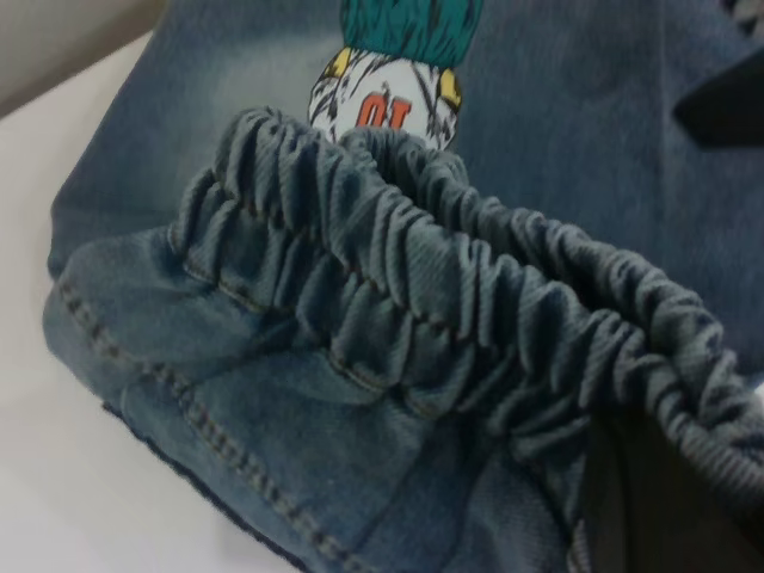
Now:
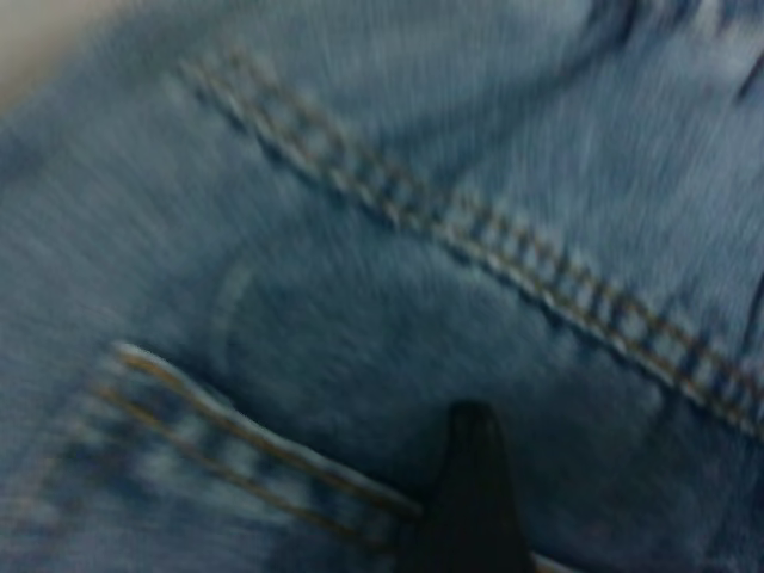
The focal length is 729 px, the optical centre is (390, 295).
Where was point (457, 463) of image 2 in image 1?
on the gripper
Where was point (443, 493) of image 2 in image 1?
on the gripper
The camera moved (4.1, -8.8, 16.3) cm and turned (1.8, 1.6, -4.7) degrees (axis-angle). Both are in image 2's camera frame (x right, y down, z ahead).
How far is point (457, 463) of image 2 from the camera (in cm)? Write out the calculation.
In image 1: it moves with the camera, so can't triangulate
Depth by eye ≈ 10.6 cm
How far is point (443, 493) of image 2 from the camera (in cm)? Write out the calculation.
In image 1: it moves with the camera, so can't triangulate
Depth by eye ≈ 9.8 cm
